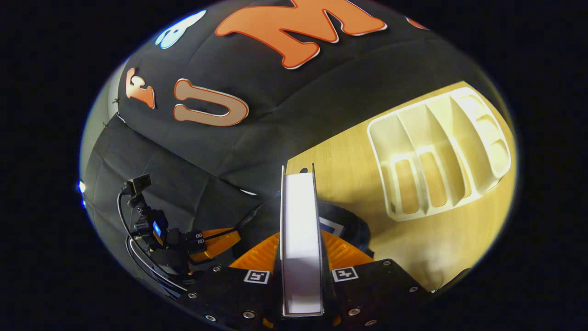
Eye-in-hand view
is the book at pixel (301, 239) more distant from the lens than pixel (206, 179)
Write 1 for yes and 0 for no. 0
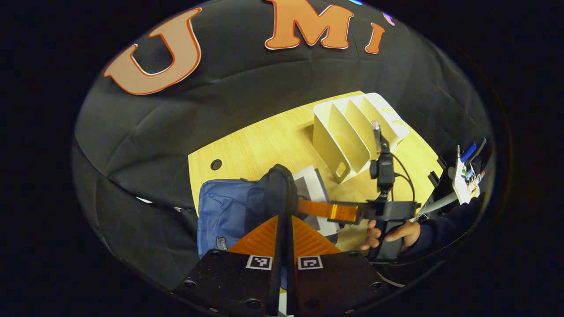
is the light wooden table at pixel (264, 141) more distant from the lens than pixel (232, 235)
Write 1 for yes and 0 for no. 1
